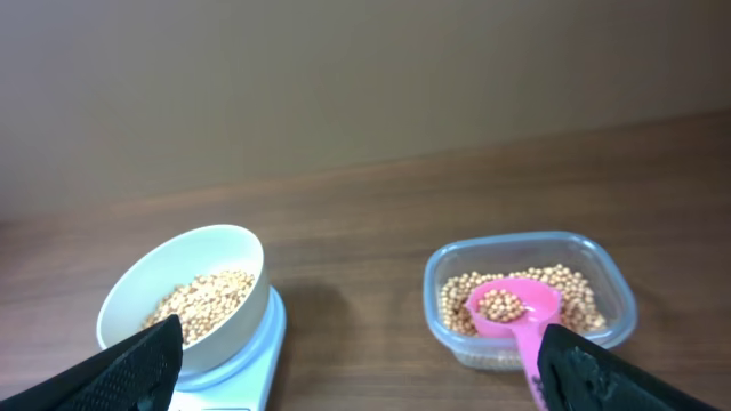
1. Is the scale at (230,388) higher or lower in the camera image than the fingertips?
Lower
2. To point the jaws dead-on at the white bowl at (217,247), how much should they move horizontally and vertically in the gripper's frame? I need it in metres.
left by 0.172 and down by 0.155
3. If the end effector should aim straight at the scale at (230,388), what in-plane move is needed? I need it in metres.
left by 0.127 and down by 0.235
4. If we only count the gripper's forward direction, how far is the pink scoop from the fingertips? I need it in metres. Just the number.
0.196
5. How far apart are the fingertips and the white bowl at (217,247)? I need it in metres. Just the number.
0.381
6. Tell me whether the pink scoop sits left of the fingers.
No
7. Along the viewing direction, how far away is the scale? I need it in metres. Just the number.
0.352
